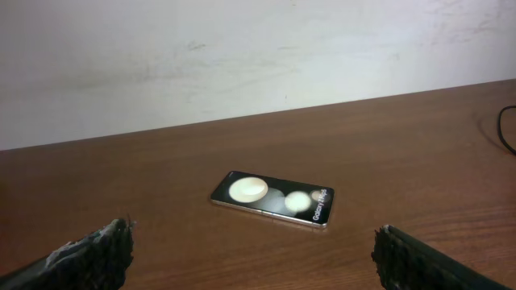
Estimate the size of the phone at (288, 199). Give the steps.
Actual span ≈ 16.6 cm
Edge pixels: (217, 186), (330, 208)
Apparent span = √((330 - 217)² + (208 - 186)²) = 115 px
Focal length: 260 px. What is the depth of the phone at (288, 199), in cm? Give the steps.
Distance from the camera = focal length × actual span / apparent span = 260 × 16.6 / 115 = 37.5 cm
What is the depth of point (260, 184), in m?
0.385
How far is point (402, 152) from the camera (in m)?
0.435
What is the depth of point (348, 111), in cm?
59.8
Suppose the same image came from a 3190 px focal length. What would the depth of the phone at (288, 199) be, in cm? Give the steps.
Distance from the camera = focal length × actual span / apparent span = 3190 × 16.6 / 115 = 460.5 cm
